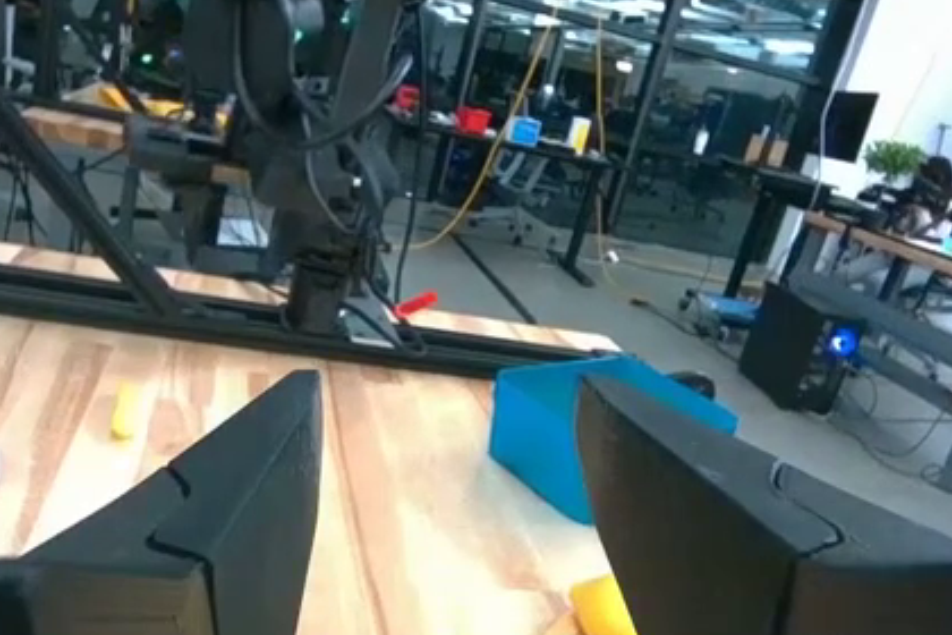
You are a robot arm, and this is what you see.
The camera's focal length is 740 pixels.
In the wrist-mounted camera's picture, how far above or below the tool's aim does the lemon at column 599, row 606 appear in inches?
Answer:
down 10.1 inches
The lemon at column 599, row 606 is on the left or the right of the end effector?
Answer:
right
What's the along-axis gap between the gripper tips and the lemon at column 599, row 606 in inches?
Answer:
8.6 inches
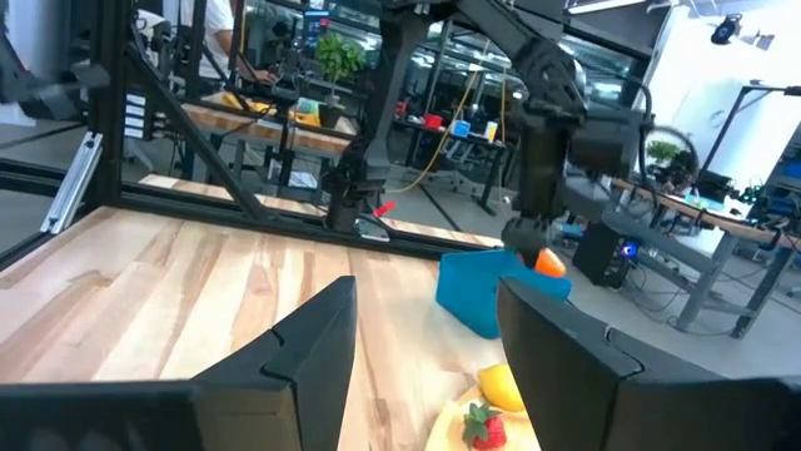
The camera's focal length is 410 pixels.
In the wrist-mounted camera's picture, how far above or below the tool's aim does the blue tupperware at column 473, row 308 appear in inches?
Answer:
down 9.3 inches
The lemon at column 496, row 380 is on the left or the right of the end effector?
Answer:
right
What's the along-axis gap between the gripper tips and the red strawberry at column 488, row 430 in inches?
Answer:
6.4 inches
